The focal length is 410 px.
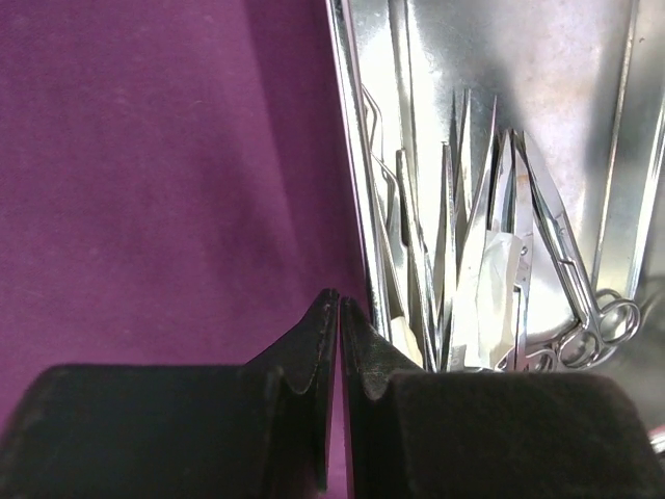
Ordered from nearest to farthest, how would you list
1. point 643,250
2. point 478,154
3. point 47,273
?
point 47,273
point 478,154
point 643,250

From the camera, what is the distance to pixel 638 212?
7.27 inches

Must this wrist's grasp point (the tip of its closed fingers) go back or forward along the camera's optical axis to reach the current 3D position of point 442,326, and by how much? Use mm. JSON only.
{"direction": "forward", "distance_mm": 23}

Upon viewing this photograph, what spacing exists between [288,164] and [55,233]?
75 millimetres

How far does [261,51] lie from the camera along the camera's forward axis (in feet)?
0.397

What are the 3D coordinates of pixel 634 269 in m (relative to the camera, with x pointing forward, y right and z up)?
(0.196, 0.145, -0.008)

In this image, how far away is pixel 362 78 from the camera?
0.130 m

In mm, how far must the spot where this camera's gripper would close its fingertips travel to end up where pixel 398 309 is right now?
27

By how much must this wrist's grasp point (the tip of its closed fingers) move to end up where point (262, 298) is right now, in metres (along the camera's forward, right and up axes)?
(0.002, -0.028, 0.001)

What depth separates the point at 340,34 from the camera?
122 mm

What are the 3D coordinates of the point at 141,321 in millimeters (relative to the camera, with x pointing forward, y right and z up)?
(142, -70, -24)

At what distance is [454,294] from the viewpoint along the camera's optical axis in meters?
0.169

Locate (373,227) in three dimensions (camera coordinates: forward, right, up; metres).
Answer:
(0.143, 0.012, 0.009)

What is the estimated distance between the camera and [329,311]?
0.406ft

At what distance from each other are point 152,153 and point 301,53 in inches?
2.17

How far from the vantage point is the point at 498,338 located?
18.5 cm

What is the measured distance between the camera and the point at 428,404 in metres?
0.033

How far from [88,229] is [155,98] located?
0.046m

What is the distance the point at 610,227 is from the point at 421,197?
0.329 ft

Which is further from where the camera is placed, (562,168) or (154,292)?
(562,168)

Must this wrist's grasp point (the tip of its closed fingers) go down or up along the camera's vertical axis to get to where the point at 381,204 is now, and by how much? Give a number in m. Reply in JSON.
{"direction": "up", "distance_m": 0.036}

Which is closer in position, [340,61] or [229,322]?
[340,61]

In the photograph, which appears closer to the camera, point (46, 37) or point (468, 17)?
point (46, 37)

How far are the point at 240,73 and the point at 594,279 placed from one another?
0.180m

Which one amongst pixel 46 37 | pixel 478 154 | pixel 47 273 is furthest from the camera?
pixel 478 154

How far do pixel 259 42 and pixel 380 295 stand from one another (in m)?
0.094

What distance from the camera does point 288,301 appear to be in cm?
15.5
